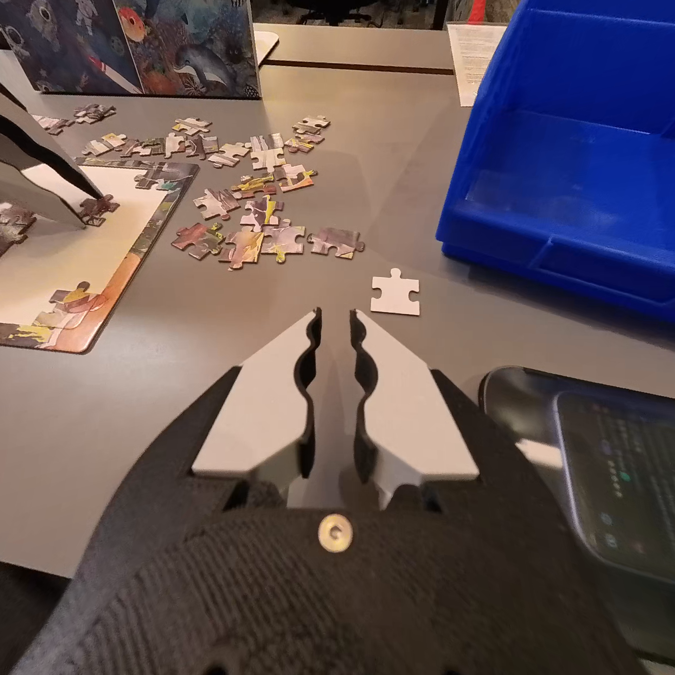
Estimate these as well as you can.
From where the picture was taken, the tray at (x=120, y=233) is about 24.1 cm away.
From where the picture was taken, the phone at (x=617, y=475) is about 13.2 cm away.
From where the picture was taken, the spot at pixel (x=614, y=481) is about 13.1 cm away.
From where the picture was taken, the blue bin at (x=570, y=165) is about 27.9 cm away.
